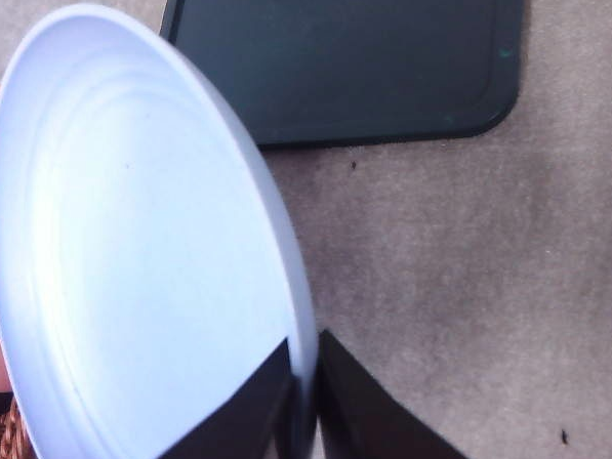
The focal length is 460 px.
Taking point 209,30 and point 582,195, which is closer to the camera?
point 582,195

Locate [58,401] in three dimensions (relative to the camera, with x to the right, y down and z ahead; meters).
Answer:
(-0.112, 0.078, 0.212)

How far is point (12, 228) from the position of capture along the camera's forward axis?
8.51 inches

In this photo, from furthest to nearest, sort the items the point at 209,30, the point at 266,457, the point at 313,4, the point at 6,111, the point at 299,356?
the point at 209,30
the point at 313,4
the point at 6,111
the point at 299,356
the point at 266,457

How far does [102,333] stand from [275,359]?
0.13 metres

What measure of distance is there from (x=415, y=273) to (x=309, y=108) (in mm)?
121

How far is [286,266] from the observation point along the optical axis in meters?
0.09

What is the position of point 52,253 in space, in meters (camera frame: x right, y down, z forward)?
(-0.118, 0.011, 0.219)

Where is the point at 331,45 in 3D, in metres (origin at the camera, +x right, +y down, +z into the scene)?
(0.016, -0.113, 0.287)

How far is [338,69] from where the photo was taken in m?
0.28

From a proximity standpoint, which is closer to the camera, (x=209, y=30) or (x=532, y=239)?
(x=532, y=239)

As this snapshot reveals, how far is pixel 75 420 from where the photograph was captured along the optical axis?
0.21 m

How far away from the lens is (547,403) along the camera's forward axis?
0.638ft

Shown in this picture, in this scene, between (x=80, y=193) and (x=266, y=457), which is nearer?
(x=266, y=457)

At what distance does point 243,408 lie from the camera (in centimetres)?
8.2

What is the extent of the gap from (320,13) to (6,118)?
192 millimetres

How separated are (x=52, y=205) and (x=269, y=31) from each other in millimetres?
185

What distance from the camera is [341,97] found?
275mm

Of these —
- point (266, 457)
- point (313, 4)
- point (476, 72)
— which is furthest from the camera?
point (313, 4)

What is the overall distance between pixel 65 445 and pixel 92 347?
1.67 inches

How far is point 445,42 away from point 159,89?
0.17 meters

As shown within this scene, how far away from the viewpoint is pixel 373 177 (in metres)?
0.26

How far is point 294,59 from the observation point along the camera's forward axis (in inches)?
11.78
